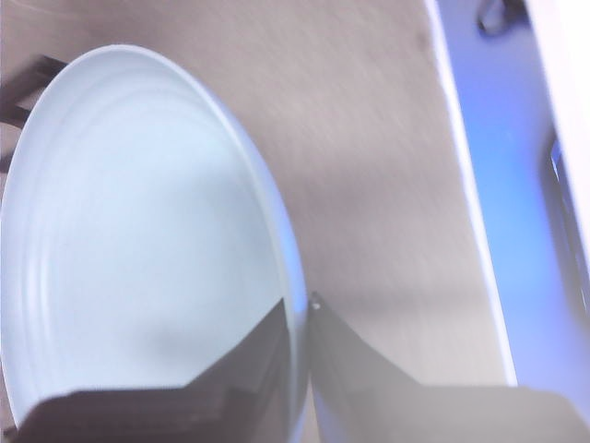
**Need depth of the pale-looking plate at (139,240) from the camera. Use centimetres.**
About 19.4 cm from the camera.

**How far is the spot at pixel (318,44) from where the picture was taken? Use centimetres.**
Around 30.2 cm.

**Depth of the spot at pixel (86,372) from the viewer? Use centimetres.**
Somewhere near 20.5 cm.

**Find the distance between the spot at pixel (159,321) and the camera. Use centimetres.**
Estimated at 18.7 cm.

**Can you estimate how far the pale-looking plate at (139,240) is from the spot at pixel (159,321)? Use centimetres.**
Roughly 3.8 cm in a straight line.

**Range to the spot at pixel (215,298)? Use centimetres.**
It's roughly 16.9 cm from the lens.

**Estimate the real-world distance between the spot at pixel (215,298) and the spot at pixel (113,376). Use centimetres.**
Estimated: 7.4 cm.

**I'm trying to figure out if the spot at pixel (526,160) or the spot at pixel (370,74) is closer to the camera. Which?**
Closer: the spot at pixel (370,74)

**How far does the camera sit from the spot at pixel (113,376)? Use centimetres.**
19.8 cm.

